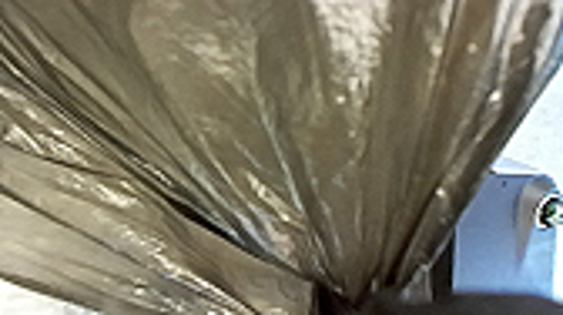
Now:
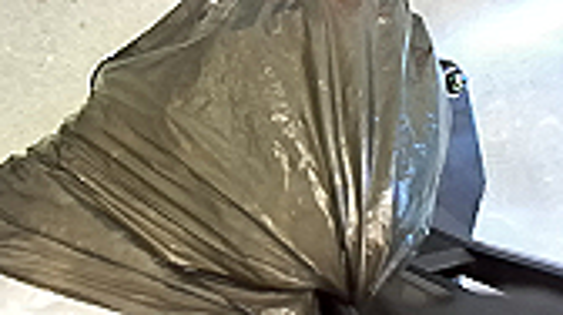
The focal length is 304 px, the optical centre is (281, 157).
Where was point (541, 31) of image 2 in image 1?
out of view
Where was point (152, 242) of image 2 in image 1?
out of view
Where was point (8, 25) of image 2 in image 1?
out of view
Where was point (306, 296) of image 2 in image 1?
out of view
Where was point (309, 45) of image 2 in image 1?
out of view
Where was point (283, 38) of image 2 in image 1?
out of view
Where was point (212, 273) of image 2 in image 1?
out of view
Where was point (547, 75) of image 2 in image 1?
out of view
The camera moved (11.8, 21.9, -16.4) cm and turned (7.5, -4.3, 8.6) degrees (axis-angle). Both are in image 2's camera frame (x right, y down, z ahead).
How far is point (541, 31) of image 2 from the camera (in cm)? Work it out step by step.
In image 1: out of view, so can't triangulate
Estimated depth ≈ 112.8 cm
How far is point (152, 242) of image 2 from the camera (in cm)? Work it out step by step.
In image 1: out of view, so can't triangulate
Estimated depth ≈ 13.7 cm
